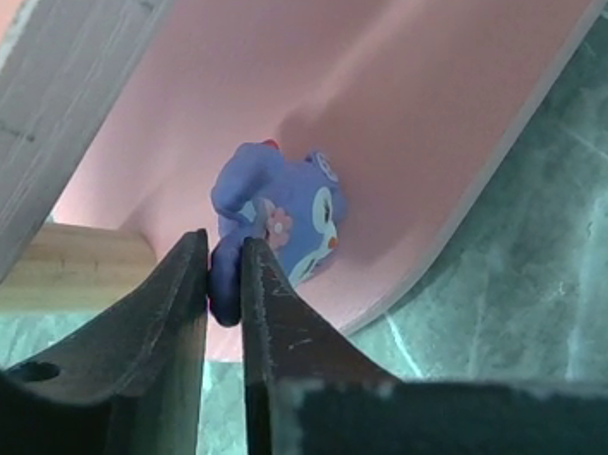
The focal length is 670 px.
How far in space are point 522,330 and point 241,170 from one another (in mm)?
123

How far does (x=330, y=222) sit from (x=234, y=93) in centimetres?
8.2

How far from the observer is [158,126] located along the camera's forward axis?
0.25m

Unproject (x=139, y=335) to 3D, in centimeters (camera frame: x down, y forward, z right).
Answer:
(1.5, 9.1, -2.2)

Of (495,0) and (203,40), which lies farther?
(203,40)

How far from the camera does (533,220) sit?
0.729 ft

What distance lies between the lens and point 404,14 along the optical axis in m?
0.22

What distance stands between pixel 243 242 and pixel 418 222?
3.26 inches

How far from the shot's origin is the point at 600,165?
21.5 cm

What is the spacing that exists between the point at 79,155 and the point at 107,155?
0.20m

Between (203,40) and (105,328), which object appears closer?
(105,328)

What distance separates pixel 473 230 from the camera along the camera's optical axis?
0.753ft

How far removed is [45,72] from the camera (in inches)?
2.33

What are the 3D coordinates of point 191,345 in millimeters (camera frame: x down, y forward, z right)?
(21, 121, -20)

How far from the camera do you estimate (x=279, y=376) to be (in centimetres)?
7.8

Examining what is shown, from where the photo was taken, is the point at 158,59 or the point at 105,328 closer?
the point at 105,328

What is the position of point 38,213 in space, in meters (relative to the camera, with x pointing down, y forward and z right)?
(-0.001, 0.069, -0.028)

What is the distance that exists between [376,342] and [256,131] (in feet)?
0.28

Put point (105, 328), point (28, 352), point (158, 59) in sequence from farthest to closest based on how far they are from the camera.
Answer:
point (28, 352) > point (158, 59) > point (105, 328)

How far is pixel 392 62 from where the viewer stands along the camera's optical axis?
0.22m

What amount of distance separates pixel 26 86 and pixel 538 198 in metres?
0.19

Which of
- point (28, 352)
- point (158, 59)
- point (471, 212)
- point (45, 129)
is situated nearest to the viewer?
point (45, 129)

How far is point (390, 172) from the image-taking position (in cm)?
21.4
